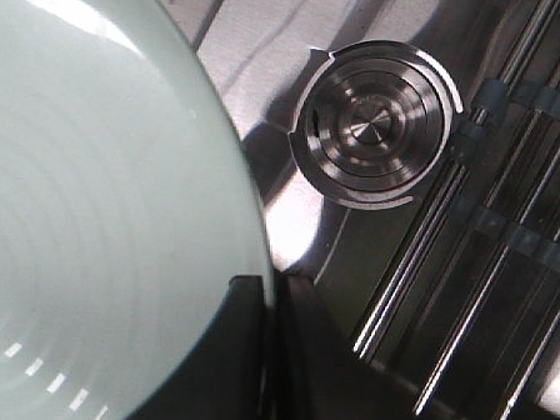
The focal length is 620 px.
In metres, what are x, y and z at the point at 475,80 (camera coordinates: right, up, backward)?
(0.136, 0.090, -0.421)

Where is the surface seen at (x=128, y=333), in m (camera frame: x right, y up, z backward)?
(-0.034, -0.027, -0.139)

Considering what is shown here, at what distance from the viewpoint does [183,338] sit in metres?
0.133

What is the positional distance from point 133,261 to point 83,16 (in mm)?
56

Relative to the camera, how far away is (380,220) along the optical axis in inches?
17.09

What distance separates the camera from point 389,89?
440 millimetres

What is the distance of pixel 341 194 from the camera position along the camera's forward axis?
0.447 metres

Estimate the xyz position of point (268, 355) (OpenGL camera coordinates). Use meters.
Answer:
(-0.002, -0.025, -0.108)

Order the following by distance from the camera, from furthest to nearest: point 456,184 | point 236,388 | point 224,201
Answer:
1. point 456,184
2. point 224,201
3. point 236,388

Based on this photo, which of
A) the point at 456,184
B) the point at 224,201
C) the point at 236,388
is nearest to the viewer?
the point at 236,388

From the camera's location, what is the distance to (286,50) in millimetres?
461

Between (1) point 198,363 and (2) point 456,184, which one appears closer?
(1) point 198,363

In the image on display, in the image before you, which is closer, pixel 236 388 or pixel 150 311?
pixel 236 388

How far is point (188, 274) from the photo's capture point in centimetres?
13.2

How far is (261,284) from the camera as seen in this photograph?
110 mm

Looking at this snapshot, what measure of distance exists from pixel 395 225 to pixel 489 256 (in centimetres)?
6.6

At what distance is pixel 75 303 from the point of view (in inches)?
5.69

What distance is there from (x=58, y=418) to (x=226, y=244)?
0.061m

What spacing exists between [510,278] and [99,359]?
1.012 feet

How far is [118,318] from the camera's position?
141mm

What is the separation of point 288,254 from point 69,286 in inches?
12.57

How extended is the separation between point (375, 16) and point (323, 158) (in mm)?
112

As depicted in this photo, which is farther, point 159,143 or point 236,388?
point 159,143
